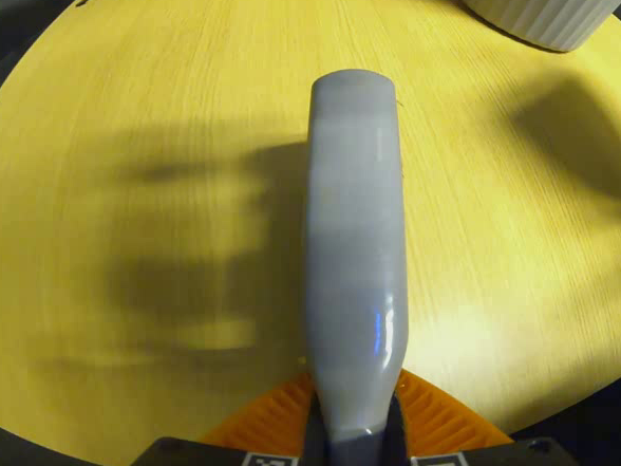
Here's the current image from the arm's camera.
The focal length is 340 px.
What distance is the surface at (422, 109) from the camera at (mm)?
=> about 237 millimetres
Need depth of the surface at (464, 322) from the camera. [mm]
=> about 185 millimetres
Is the surface at (126, 52) out past 200 millimetres from the camera? (Y/N)
=> Y
How far is the surface at (220, 322) from the surface at (225, 167) (mm)?
=> about 117 millimetres
Using depth, how far is the surface at (464, 322) from the surface at (244, 372) (mm)?
=> about 137 millimetres
From where this photo was taken, how far away is the surface at (110, 373) (mm)?
=> about 187 millimetres
